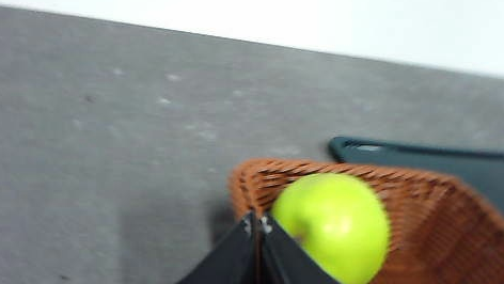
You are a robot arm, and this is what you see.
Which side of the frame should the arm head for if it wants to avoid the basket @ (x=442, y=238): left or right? left
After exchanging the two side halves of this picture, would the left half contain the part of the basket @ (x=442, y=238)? yes
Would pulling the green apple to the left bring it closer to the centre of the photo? yes
